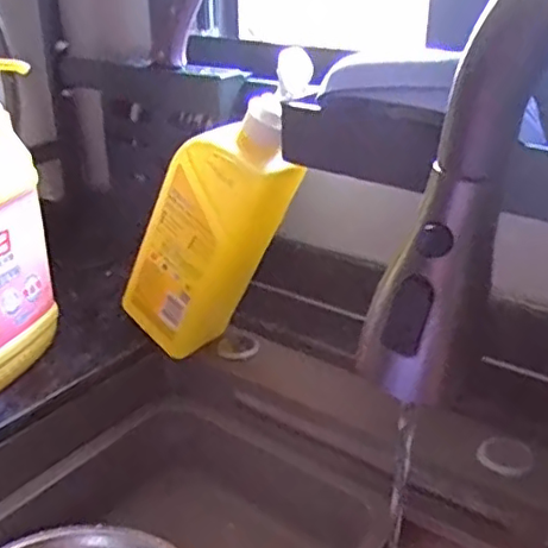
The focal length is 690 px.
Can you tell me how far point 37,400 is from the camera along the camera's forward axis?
1.733 feet

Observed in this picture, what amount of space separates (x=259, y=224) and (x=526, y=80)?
11.28 inches

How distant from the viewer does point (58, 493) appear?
0.53 m

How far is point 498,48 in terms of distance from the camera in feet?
0.77

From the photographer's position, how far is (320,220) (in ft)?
2.14

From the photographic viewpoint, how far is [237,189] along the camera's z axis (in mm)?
479

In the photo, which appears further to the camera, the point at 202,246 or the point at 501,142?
the point at 202,246

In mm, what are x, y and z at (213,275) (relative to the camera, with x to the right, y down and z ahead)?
(-46, 1, 528)

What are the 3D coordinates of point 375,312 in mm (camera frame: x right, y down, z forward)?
(41, 16, 284)

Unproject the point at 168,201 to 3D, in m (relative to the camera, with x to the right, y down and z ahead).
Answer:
(-0.079, -0.054, 0.516)

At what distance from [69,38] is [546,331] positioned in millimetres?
521

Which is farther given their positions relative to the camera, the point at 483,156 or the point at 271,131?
the point at 271,131

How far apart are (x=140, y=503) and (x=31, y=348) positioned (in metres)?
0.16

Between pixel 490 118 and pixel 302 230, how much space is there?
0.41 m

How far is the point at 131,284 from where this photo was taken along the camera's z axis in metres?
0.58

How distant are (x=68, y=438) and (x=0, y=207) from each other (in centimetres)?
19.0

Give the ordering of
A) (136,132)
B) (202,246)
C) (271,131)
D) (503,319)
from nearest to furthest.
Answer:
(271,131)
(202,246)
(503,319)
(136,132)

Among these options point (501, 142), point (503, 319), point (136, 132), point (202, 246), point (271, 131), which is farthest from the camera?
point (136, 132)

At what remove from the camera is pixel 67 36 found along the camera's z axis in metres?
0.69

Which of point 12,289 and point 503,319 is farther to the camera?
point 503,319

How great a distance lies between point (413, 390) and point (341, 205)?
0.39m

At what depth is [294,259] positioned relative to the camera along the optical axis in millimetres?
663

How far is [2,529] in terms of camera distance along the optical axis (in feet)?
1.64
